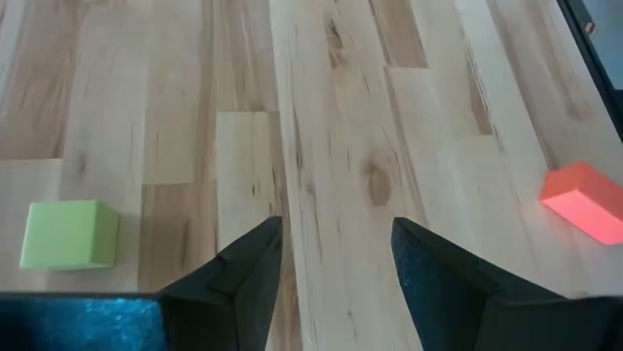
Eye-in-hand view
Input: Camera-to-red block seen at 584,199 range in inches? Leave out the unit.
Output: 8.6
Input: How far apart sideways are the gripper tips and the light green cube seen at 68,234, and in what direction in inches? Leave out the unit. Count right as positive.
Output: -4.9
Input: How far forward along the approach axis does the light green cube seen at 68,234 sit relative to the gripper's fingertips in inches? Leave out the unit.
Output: 1.2
